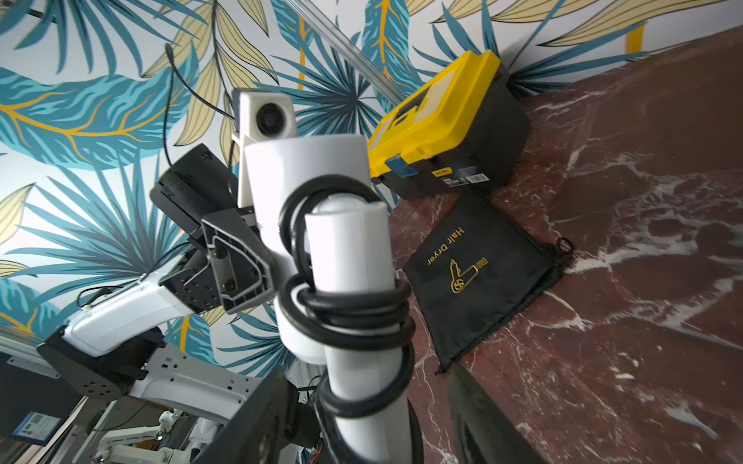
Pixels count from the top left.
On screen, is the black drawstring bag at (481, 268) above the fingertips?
Yes

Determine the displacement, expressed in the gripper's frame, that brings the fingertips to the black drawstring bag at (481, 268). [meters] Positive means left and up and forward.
(-0.184, -0.153, 0.287)

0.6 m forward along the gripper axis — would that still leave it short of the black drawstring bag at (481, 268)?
No

